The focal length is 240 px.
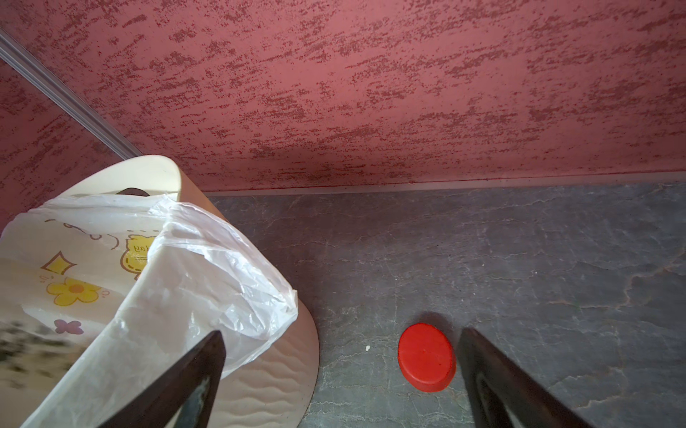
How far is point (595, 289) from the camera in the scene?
0.990 ft

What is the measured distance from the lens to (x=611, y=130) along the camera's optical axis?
1.131 feet

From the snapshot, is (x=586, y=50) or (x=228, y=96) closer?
(x=586, y=50)

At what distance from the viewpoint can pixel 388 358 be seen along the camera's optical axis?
13.06 inches

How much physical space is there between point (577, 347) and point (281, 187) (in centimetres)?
61.1

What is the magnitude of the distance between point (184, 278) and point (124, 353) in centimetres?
4.0

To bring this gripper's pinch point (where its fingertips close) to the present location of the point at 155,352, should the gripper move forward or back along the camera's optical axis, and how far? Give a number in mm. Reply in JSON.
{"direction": "forward", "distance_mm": 34}

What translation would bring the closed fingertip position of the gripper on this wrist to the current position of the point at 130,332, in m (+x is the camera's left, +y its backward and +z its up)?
(0.104, -0.024, -0.007)

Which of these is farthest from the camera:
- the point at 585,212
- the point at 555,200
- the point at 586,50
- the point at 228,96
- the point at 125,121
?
the point at 125,121

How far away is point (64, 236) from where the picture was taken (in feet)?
0.853

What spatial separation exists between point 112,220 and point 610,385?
1.796ft

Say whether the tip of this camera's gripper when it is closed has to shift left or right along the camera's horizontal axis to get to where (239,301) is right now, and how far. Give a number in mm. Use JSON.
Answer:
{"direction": "left", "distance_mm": 69}

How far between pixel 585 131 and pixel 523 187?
10.3 cm

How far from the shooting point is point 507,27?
0.286m

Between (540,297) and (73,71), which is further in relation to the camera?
(73,71)

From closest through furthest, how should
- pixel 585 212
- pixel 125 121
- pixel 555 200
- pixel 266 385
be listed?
1. pixel 266 385
2. pixel 585 212
3. pixel 555 200
4. pixel 125 121

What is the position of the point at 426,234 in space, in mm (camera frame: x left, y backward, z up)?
(-154, -421, -40)

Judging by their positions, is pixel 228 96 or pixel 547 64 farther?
pixel 228 96

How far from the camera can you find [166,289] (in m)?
0.135

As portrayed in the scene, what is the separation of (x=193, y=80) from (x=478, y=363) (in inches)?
22.25

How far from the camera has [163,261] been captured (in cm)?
13.6

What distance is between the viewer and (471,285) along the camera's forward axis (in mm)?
351

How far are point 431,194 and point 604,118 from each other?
249 millimetres

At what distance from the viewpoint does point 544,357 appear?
11.08 inches

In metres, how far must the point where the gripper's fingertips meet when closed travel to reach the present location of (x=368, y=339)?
0.292

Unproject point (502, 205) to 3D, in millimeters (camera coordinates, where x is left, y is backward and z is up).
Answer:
(-277, -406, 7)

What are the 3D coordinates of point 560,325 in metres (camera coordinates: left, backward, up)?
(-0.271, -0.293, -0.132)
